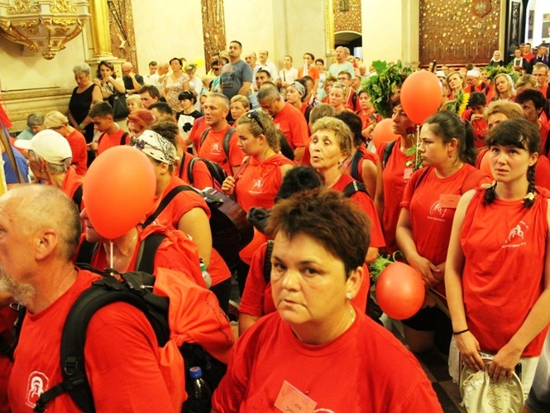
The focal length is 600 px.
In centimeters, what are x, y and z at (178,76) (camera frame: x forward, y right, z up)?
(1077, -174, 234)

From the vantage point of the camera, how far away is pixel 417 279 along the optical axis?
3.40 m

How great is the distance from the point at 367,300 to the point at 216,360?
3.44ft

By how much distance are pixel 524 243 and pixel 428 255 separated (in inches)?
33.2

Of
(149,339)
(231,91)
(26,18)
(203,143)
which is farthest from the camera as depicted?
(231,91)

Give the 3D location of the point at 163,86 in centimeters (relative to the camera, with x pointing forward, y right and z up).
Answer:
(1226, -229, 246)

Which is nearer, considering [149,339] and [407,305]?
[149,339]

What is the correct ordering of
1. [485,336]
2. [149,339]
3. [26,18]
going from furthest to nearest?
[26,18] > [485,336] > [149,339]

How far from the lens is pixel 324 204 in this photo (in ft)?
5.76

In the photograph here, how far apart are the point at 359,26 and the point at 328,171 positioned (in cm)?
2237

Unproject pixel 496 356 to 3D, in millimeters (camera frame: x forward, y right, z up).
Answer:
(2965, 1095, -740)

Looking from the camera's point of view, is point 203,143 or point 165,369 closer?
point 165,369

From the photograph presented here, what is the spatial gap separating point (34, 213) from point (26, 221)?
37 millimetres

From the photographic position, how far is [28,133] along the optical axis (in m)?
6.57

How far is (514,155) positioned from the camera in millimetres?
3013

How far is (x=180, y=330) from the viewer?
82.1 inches

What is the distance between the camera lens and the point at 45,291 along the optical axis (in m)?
1.94

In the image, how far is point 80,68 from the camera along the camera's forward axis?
8557 mm

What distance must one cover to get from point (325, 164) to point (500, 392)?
5.20ft

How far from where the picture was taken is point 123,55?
47.0ft

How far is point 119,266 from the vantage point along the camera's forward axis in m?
2.67

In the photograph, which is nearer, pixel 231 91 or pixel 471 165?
pixel 471 165

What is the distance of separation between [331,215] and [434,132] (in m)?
2.22
